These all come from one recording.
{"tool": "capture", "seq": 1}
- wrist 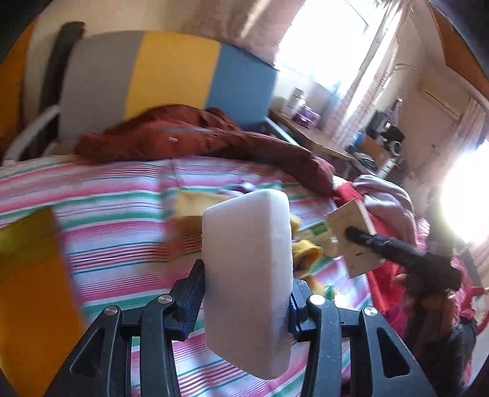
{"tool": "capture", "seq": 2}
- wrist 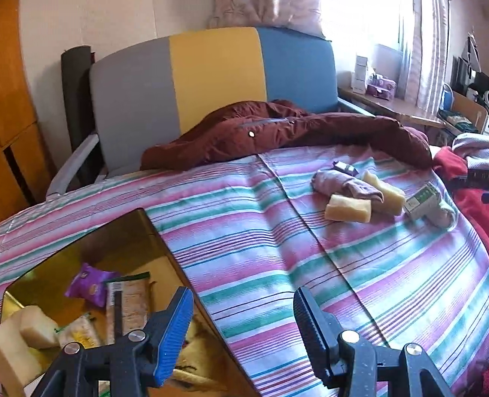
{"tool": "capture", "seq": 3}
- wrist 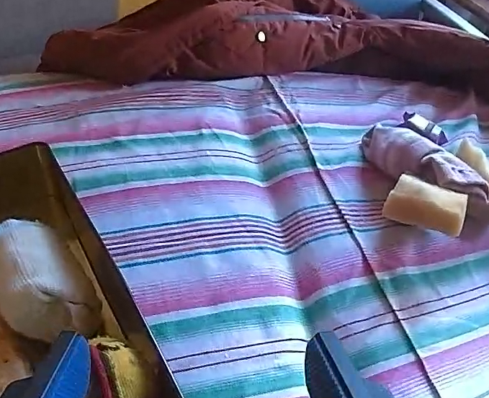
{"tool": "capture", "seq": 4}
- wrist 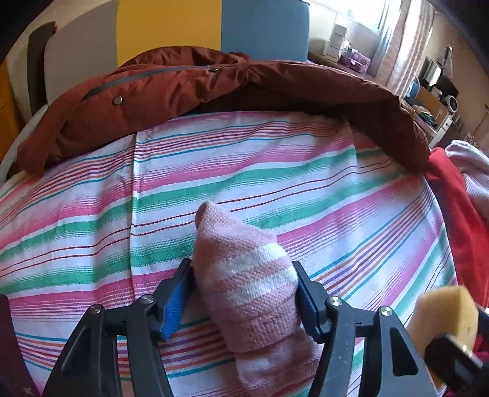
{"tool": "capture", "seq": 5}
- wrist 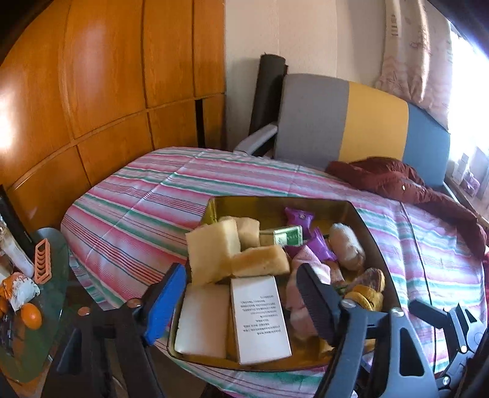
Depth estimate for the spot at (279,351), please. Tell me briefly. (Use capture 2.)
That's 178mm.

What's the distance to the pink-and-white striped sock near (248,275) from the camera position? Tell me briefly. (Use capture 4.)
It's roughly 82mm from the lens.

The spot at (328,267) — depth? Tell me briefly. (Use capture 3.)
It's roughly 298mm from the lens.

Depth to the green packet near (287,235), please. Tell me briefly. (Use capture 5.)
Estimated at 267mm.

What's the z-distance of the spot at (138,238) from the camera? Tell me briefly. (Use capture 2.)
Around 298mm.

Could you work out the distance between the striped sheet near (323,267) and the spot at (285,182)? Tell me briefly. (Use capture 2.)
Just about 183mm.

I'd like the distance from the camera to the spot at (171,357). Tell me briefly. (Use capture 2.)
71mm.

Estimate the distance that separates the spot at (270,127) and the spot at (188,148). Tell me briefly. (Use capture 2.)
The distance is about 181mm.

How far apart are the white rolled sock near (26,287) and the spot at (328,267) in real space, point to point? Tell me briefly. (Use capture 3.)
I'd say 193mm.

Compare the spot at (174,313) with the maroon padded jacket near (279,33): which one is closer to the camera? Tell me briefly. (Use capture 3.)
the spot at (174,313)

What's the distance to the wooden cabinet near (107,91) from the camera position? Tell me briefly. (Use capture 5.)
Its depth is about 477mm.

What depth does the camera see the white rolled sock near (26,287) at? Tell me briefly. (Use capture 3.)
I'd estimate 200mm.

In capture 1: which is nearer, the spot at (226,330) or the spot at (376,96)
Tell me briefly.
Pretty sure it's the spot at (226,330).

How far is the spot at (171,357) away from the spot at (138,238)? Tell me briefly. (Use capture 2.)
roughly 257mm

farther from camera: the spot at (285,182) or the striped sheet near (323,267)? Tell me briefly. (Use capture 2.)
I think the spot at (285,182).

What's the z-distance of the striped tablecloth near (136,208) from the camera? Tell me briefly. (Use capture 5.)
Depth: 393mm.

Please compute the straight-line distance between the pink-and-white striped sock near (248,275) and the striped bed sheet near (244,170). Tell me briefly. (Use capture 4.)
Around 107mm, point to point.

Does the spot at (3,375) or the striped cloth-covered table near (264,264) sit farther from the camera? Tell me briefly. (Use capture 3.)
Farther: the striped cloth-covered table near (264,264)

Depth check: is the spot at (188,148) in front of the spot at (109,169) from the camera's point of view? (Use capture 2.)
yes

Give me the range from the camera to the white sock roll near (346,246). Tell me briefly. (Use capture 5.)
That's 247mm.

